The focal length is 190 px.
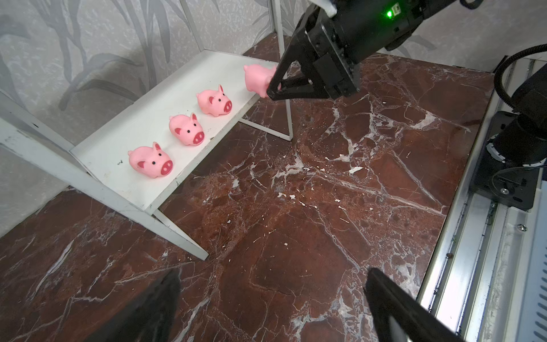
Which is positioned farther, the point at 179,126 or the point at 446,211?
the point at 446,211

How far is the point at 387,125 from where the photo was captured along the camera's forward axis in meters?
0.422

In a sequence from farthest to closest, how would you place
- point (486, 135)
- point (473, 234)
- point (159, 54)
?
point (159, 54) → point (486, 135) → point (473, 234)

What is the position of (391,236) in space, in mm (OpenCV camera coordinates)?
(186, 97, 300)

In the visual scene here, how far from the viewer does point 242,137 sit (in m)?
0.477

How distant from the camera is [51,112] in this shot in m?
0.441

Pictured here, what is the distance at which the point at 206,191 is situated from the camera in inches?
16.02

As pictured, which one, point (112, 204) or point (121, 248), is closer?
point (112, 204)

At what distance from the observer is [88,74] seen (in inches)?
18.21

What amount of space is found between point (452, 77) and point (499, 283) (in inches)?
17.28

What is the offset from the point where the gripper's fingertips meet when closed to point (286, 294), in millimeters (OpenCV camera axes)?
(21, 120, 188)

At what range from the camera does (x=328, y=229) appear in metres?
0.322

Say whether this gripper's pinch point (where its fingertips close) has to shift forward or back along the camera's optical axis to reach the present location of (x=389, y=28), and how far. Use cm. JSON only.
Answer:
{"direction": "forward", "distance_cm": 5.7}

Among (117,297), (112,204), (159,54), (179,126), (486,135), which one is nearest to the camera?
(112,204)

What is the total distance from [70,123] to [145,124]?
1.177 feet

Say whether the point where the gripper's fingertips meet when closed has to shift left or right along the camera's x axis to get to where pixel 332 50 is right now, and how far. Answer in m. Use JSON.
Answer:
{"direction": "right", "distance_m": 0.049}

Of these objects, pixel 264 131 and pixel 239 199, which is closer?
pixel 239 199

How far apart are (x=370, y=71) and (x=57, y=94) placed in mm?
779

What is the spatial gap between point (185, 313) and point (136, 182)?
0.663ft

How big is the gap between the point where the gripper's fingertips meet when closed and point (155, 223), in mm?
179

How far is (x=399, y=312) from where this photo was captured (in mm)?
69

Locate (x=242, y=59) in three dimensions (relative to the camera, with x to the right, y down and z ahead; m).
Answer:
(-0.054, -0.189, 0.350)

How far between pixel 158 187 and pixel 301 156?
11.00 inches

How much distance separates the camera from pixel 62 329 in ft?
1.009

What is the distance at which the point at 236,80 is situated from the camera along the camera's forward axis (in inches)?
12.41

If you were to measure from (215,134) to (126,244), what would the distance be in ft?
0.977

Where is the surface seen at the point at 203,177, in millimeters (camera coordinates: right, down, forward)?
(-153, 17, 427)
